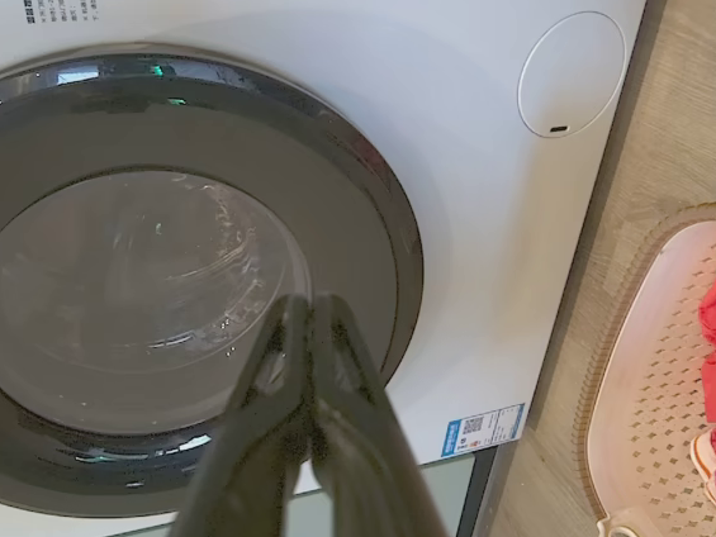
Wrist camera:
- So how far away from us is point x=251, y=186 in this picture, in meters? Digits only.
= 0.486
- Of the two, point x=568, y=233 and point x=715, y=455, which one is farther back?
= point x=568, y=233
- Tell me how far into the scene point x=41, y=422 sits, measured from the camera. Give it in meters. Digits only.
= 0.580
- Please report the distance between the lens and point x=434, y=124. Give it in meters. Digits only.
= 0.535
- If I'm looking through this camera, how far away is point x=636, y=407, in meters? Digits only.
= 0.531
